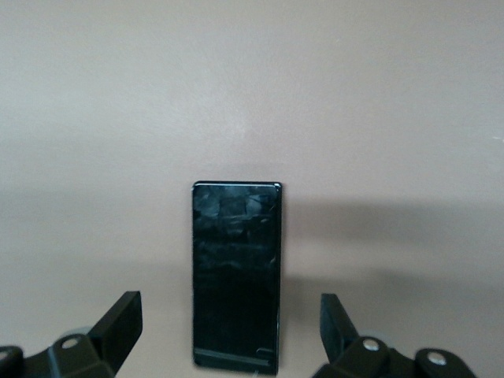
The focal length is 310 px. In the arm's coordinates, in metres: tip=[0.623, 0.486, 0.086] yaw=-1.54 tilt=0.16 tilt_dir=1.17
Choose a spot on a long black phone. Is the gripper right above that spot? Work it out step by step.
Long black phone: pixel (236, 272)
Where the gripper would land: (253, 261)
Offset right in the image: about -0.013 m
Offset up in the image: about -0.010 m
Image right, in the arm's axes = (cos(yaw), sin(yaw)) = (cos(-1.54), sin(-1.54)) = (0.031, -1.000)
Image up, in the arm's axes = (-sin(yaw), cos(yaw)) = (1.000, 0.031)
Move = offset right * image right + offset up * image up = -0.013 * (0.031, -1.000) + (-0.010) * (1.000, 0.031) = (-0.010, 0.013) m
New position = tip + move = (0.623, 0.486) + (-0.010, 0.013) = (0.613, 0.499) m
Distance to move = sqrt((-0.010)^2 + 0.013^2) = 0.016 m
Lined up (within 0.02 m)? 0.016 < 0.02, so yes
